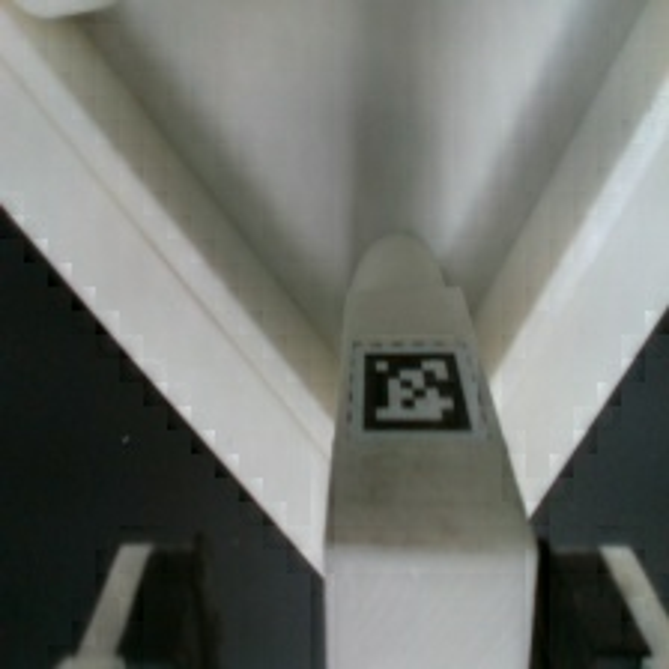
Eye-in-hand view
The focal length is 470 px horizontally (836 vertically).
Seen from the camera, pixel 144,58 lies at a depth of 0.142 m.
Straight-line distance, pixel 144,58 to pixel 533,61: 0.113 m.
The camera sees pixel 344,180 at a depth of 0.146 m.
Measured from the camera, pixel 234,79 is 0.141 m away.
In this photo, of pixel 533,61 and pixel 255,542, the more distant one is pixel 255,542.
